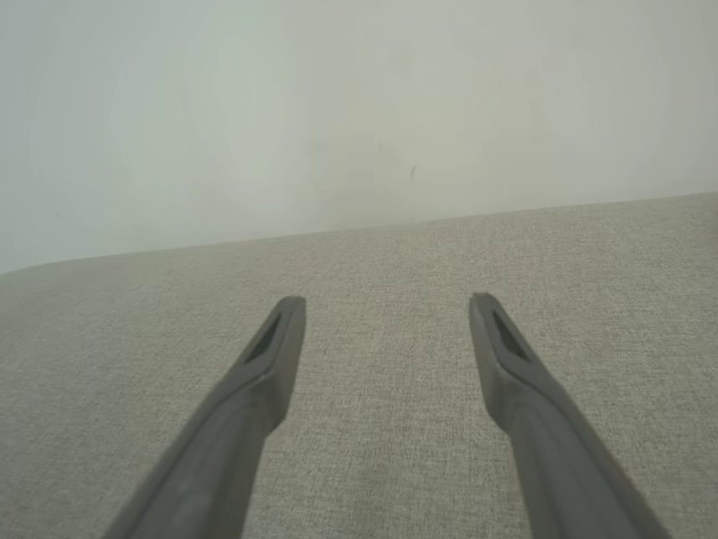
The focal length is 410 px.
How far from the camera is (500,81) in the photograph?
0.426 meters

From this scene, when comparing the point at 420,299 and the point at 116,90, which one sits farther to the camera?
the point at 116,90

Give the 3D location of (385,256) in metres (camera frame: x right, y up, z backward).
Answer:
(0.021, 0.009, -0.300)

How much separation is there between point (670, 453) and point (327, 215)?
47.9cm

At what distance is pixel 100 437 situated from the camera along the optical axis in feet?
0.669

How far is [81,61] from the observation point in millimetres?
551

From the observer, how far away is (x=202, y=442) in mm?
69

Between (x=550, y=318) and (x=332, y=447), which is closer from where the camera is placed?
(x=332, y=447)

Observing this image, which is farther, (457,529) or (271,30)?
(271,30)

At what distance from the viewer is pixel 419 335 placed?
0.685 feet

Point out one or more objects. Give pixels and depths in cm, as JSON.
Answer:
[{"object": "pale wall", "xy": [369, 89], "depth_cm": 46.9}]

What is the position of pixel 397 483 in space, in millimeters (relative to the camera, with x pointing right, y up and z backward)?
(14, -78, -143)

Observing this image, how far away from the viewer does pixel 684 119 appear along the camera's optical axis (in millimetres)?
388

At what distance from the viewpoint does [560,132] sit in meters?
0.430

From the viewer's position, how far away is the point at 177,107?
0.547 metres

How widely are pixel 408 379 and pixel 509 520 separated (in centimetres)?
7.4

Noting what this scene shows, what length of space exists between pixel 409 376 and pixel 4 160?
768 millimetres

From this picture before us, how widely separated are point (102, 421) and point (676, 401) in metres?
0.263
